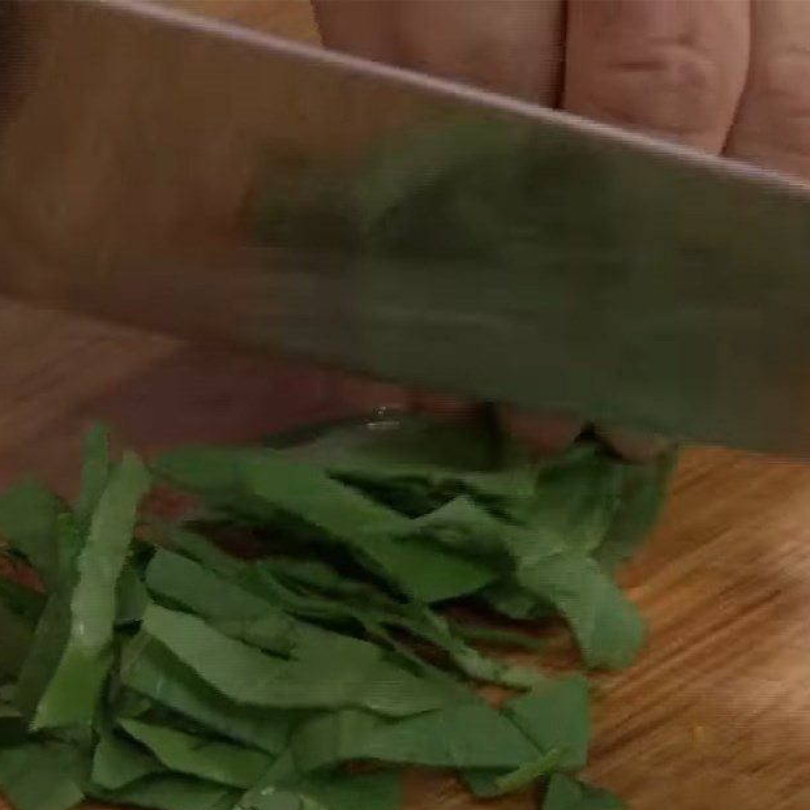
Please determine how far apart the leafy green vegetable seen at (287, 635) and the chopped green leaf seen at (95, 601) are. Reply in plain English.

~24 millimetres

